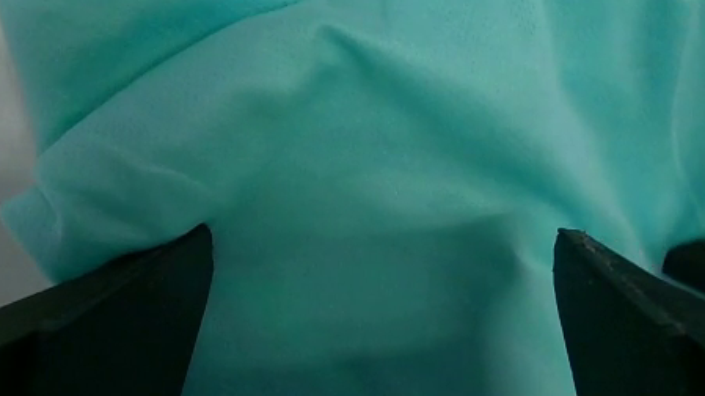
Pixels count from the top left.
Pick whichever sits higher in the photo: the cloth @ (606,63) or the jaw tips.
the cloth @ (606,63)
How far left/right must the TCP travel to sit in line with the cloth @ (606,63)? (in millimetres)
63 to the right
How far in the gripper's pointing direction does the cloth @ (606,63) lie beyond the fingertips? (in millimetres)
53
